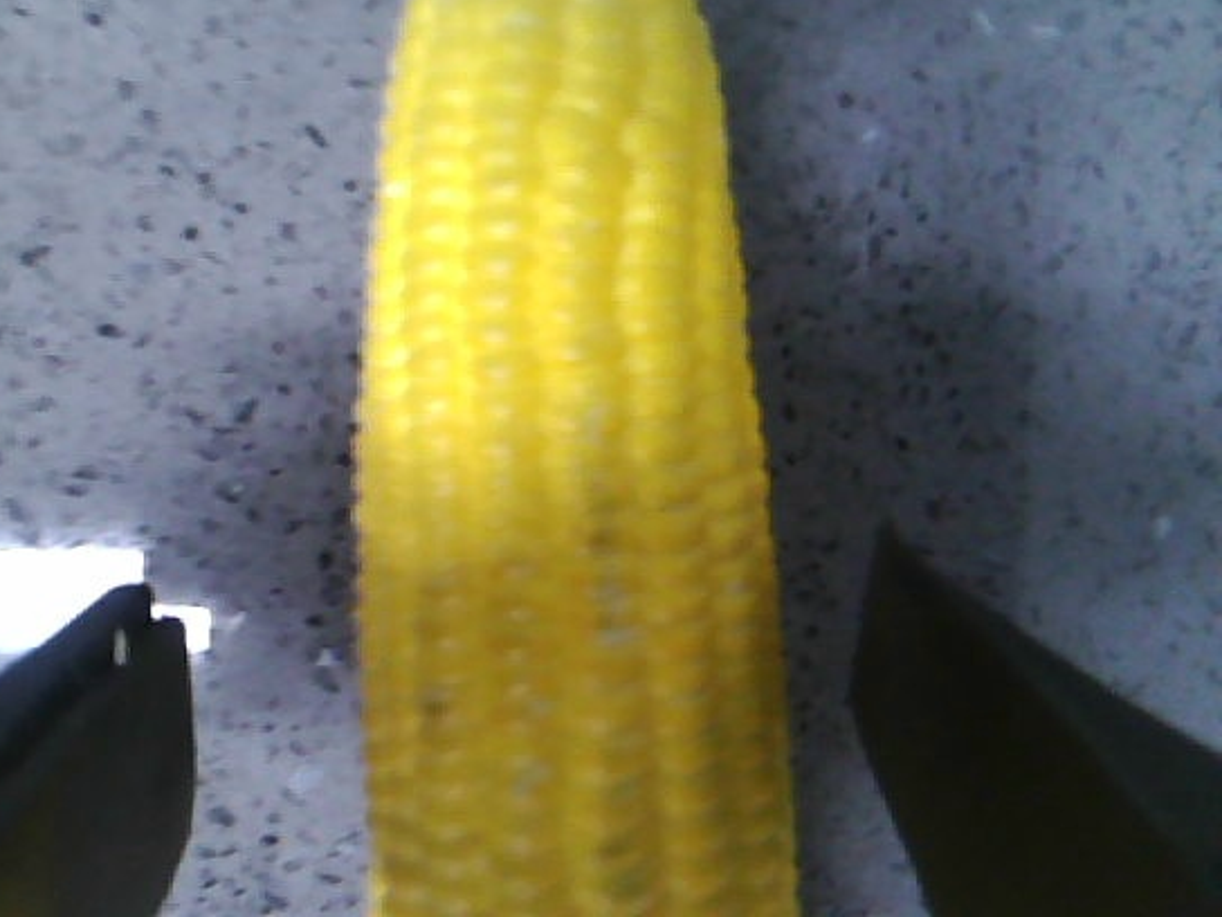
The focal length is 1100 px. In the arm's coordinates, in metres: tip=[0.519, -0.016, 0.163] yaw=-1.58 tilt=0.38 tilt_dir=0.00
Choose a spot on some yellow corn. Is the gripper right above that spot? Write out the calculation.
Yellow corn: at (576, 704)
Going straight down, the gripper lands at: (524, 655)
Error right in the image ~ 0.005 m
Error up in the image ~ -0.003 m
Image right, in the arm's axes = (cos(yaw), sin(yaw)) = (cos(-1.58), sin(-1.58)) = (-0.009, -1.000)
Image up, in the arm's axes = (-sin(yaw), cos(yaw)) = (1.000, -0.009)
Move = error right * image right + error up * image up = 0.005 * (-0.009, -1.000) + (-0.003) * (1.000, -0.009) = (-0.003, -0.005) m
New position = tip + move = (0.519, -0.016) + (-0.003, -0.005) = (0.516, -0.021) m
Distance to move = sqrt((-0.003)**2 + (-0.005)**2) = 0.006 m
Lined up (within 0.02 m)? 0.006 < 0.02, so yes
